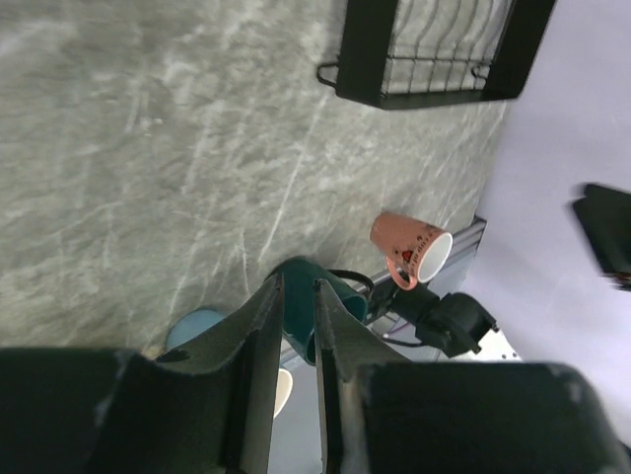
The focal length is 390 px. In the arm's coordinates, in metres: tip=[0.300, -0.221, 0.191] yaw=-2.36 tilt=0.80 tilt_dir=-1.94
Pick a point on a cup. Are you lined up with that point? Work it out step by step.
Cup: pixel (417, 247)
Where the gripper would land if lowered straight down: (125, 157)
Error right in the image ~ 0.269 m
Error up in the image ~ -0.158 m
Image right, in the arm's axes = (cos(yaw), sin(yaw)) = (cos(-2.36), sin(-2.36)) = (-0.710, -0.704)
Image up, in the arm's axes = (-sin(yaw), cos(yaw)) = (0.704, -0.710)
Move = error right * image right + error up * image up = 0.269 * (-0.710, -0.704) + (-0.158) * (0.704, -0.710) = (-0.302, -0.077) m
Goal = tip + move = (0.300, -0.221) + (-0.302, -0.077) = (-0.002, -0.298) m
Length of the move = sqrt((-0.302)**2 + (-0.077)**2) = 0.312 m
Lined up (within 0.02 m)? 0.312 >= 0.02, so no
